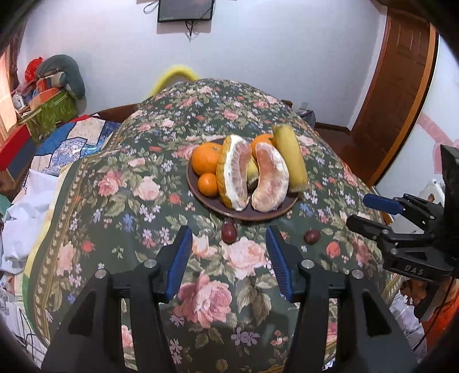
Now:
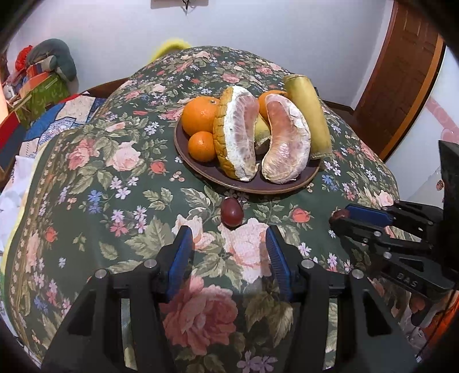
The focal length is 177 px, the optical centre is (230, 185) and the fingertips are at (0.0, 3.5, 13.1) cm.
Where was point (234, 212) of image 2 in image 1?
[230, 232]
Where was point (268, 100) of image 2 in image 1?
[257, 148]
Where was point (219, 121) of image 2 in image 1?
[220, 167]
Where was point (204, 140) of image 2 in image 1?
[210, 180]
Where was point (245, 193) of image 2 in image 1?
[239, 219]
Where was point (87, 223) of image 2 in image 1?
[123, 238]
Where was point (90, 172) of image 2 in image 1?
[122, 200]
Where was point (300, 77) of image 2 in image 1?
[284, 126]
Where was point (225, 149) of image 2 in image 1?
[224, 188]
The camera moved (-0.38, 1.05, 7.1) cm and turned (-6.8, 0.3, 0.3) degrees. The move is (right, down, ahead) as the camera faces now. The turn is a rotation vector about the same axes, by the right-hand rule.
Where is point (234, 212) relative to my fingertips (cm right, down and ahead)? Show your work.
In image 1: (230, 232)
Lens distortion: small
Corrected for the turn = (230, 232) rotated by (6.8, -0.3, -0.3) degrees = (229, 210)
Disparity in x = 229 - 234 = -5 px, too small to triangulate
Depth ≈ 14.9 cm
Right of the camera = (x - centre x) × depth / focal length = (234 - 230) × 14.9 / 177 = 0.3 cm
Down from the camera = (y - centre y) × depth / focal length = (212 - 185) × 14.9 / 177 = 2.3 cm
From the fingertips = (right, down, depth) - fingertips = (0.3, 2.3, 14.9) - (0.0, 3.5, 13.1) = (0.3, -1.2, 1.8) cm
Between the fingers? no
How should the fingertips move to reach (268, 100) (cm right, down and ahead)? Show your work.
In image 1: (257, 148)
Lens distortion: too large to triangulate
Depth ≈ 18.2 cm
Right of the camera ≈ 4.4 cm
Down from the camera ≈ -9.6 cm
From the fingertips = (right, down, depth) - fingertips = (4.4, -9.6, 18.2) - (0.0, 3.5, 13.1) = (4.4, -13.1, 5.1) cm
Between the fingers? no
